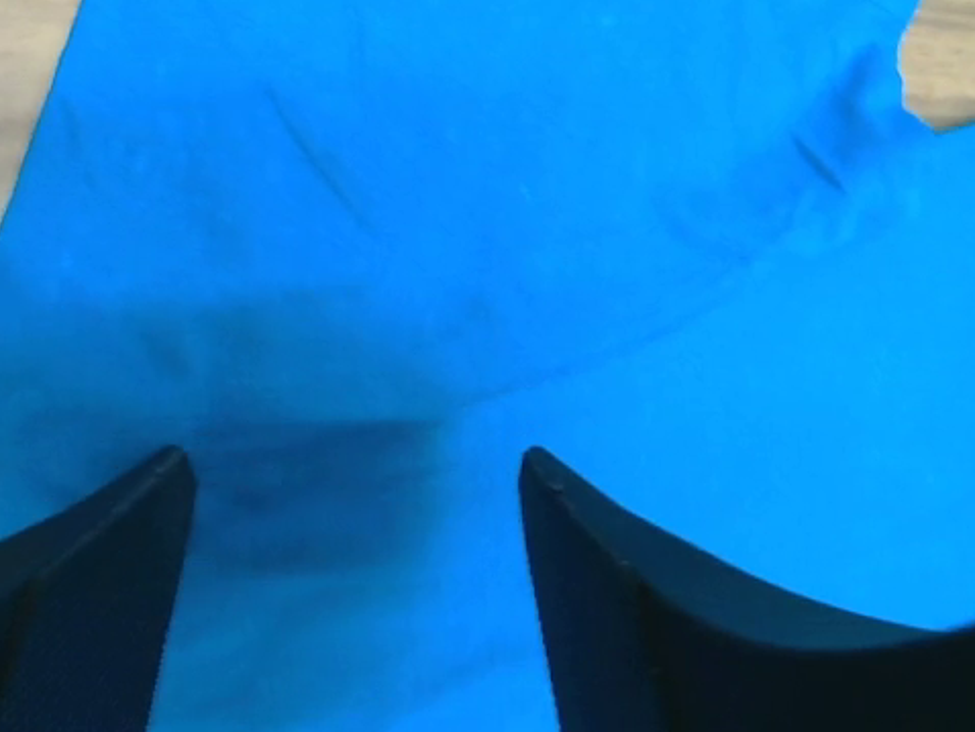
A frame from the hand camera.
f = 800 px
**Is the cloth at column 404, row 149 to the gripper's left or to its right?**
The cloth at column 404, row 149? right.

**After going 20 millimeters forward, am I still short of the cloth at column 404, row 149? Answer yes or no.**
Yes

